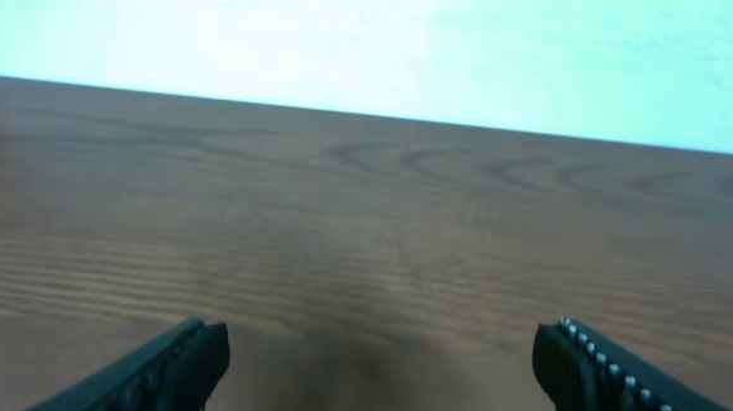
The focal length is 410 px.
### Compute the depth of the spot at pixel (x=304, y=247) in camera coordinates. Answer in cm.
Somewhere near 40.4 centimetres.

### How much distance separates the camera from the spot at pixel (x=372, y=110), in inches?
Around 23.0 inches.

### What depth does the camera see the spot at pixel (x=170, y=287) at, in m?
It's 0.359 metres away.

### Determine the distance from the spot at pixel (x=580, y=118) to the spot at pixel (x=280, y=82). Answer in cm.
Best guess: 42.9 centimetres.

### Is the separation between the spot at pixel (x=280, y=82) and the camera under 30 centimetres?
nope

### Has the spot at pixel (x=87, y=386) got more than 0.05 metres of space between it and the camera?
yep

